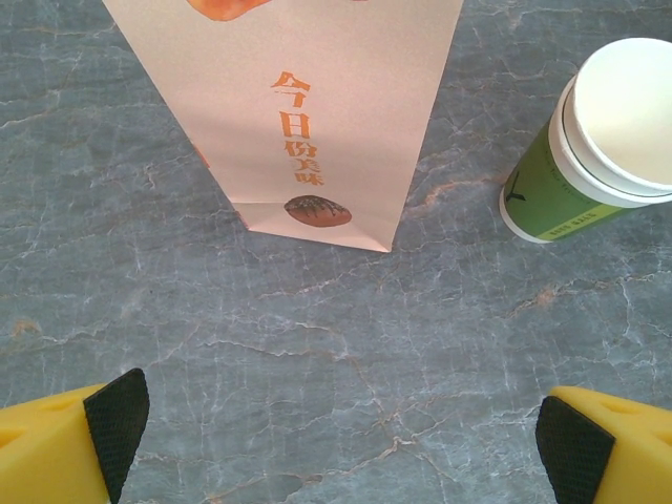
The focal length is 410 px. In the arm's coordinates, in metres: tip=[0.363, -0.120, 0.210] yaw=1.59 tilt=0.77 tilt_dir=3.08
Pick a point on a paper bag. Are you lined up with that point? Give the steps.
Paper bag: at (306, 117)
Spot straight below the gripper: (317, 394)
Error right in the image ≈ -0.008 m
Error up in the image ≈ 0.110 m
Image right, in the arm's axes = (cos(yaw), sin(yaw)) = (cos(1.59), sin(1.59)) = (-0.019, 1.000)
Image up, in the arm's axes = (-sin(yaw), cos(yaw)) = (-1.000, -0.019)
Move = error right × image right + error up × image up = -0.008 × (-0.019, 1.000) + 0.110 × (-1.000, -0.019) = (-0.110, -0.010) m
Goal = tip + move = (0.363, -0.120) + (-0.110, -0.010) = (0.253, -0.130) m
Distance to move = √((-0.110)² + (-0.010)²) = 0.110 m
Lined up (within 0.02 m)? 0.110 ≥ 0.02, so no
